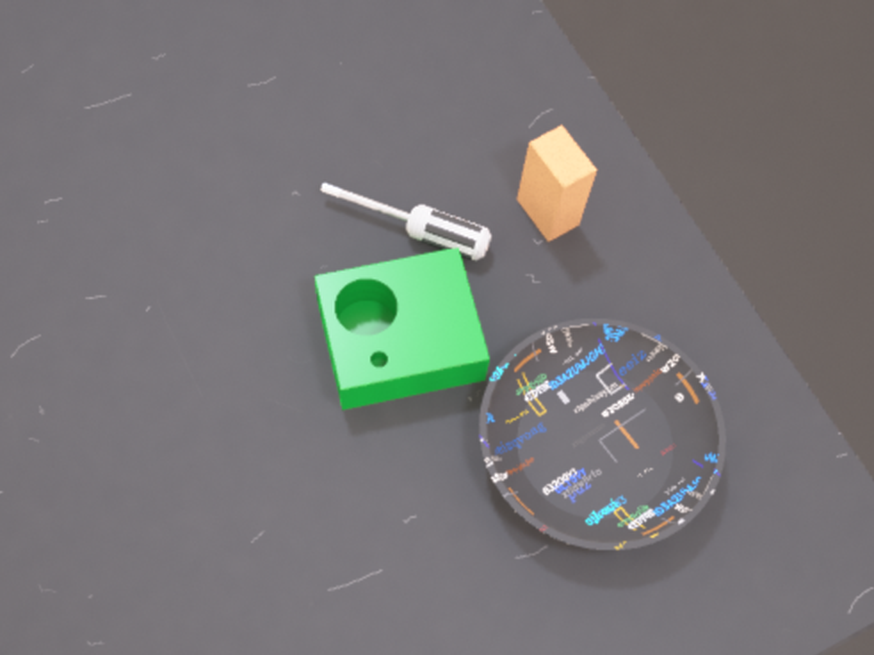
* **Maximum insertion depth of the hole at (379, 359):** 1 centimetre
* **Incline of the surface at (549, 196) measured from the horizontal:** 90 degrees
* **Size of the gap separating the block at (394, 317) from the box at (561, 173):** 5 centimetres
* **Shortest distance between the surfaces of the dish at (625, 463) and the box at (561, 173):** 6 centimetres
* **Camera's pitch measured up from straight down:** 25 degrees
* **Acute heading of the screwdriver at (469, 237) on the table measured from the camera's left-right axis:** 21 degrees
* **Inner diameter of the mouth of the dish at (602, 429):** 11 centimetres
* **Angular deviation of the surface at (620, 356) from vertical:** 48 degrees
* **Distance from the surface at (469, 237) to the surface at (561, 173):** 6 centimetres
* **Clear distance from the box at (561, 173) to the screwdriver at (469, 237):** 3 centimetres
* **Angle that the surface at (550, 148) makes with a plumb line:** 89 degrees
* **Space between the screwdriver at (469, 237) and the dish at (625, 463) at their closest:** 6 centimetres
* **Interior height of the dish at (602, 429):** 2 centimetres
